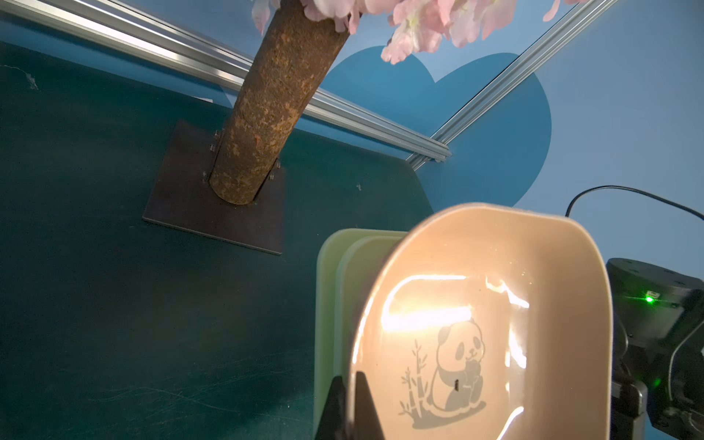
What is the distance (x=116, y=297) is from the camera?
7.78 inches

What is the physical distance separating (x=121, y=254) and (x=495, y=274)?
0.290m

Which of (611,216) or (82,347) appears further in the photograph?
(611,216)

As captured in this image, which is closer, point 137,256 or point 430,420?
point 430,420

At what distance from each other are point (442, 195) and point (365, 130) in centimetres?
32.0

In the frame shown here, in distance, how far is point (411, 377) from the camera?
0.428 feet

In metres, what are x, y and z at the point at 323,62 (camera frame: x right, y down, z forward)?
(-0.017, -0.122, 0.182)

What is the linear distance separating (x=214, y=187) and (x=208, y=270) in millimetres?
85

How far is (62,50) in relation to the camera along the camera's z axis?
0.241 meters

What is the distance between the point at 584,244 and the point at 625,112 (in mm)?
553

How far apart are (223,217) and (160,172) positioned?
0.236 feet

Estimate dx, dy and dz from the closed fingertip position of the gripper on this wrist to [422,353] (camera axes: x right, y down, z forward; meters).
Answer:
(0.041, 0.008, 0.040)

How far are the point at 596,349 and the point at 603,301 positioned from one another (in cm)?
2.5

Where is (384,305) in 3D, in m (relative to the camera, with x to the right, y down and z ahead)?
(0.019, 0.033, 0.129)

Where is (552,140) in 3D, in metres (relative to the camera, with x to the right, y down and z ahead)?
(0.435, -0.196, 0.521)

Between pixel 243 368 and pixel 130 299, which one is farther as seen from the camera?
pixel 243 368

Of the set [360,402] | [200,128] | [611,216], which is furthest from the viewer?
[611,216]

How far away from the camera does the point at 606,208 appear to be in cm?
47.6

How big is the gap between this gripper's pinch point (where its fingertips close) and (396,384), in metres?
0.044

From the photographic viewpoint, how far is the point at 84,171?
21.8 centimetres

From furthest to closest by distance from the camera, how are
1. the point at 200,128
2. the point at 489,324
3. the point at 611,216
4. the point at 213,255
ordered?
the point at 611,216
the point at 200,128
the point at 213,255
the point at 489,324

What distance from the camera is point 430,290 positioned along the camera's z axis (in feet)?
0.457

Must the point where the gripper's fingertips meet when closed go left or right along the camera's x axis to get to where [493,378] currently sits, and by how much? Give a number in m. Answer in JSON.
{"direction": "right", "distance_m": 0.090}

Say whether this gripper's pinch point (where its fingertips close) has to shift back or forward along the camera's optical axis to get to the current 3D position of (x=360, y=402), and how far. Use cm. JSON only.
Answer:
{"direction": "back", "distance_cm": 1.7}

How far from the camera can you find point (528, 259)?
5.75 inches

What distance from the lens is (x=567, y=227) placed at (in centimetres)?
12.3

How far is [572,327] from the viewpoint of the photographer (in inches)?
5.64
